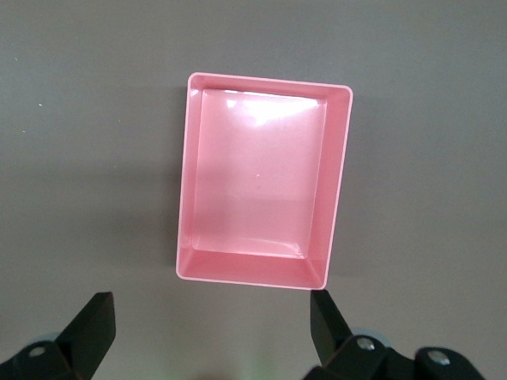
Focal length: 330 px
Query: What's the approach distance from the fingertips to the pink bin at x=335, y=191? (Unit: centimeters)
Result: about 35.3 cm
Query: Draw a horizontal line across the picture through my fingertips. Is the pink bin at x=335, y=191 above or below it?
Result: above
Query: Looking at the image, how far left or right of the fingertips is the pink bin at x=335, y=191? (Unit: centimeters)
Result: 17.2 cm to the right
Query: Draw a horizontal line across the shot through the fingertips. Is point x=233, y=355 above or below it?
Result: below
